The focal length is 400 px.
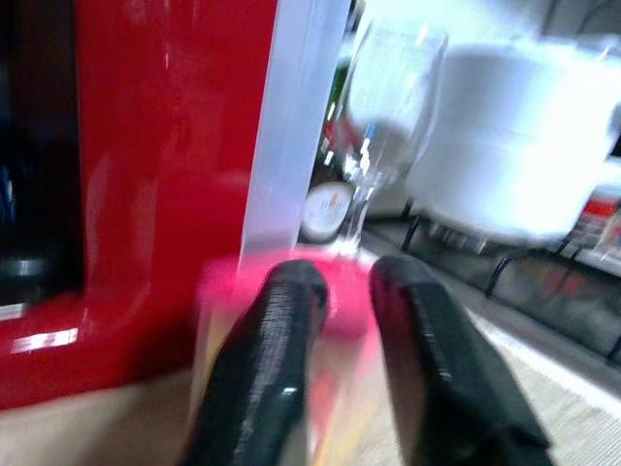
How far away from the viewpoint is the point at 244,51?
0.16 metres

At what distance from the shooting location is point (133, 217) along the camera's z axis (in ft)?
0.52

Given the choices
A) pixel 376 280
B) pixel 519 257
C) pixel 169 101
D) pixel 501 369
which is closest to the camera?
pixel 501 369

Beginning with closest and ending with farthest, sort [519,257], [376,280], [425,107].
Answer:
[376,280] → [425,107] → [519,257]

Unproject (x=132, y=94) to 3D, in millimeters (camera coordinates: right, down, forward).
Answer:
(-66, -52, 140)

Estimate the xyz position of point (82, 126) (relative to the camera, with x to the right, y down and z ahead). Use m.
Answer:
(-0.085, -0.040, 0.141)

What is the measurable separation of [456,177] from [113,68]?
1.147 feet

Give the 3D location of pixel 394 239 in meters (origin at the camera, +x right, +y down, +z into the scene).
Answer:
(0.088, 0.003, 0.433)

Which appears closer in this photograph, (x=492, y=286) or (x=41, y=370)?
(x=41, y=370)

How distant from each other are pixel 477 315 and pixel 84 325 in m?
0.29

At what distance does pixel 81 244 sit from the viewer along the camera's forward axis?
173mm

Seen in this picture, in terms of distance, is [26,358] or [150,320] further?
[150,320]

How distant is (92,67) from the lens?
13.4 centimetres

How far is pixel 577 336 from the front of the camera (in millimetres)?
298

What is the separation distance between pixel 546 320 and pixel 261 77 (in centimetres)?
28.6

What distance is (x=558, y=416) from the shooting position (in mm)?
221

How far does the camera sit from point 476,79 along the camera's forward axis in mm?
377

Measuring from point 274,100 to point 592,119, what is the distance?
0.33 meters

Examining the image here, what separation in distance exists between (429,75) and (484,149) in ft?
0.37

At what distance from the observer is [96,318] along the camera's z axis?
0.17 meters

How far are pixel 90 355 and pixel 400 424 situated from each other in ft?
0.48

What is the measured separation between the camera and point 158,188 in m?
0.16

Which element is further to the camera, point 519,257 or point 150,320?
point 519,257
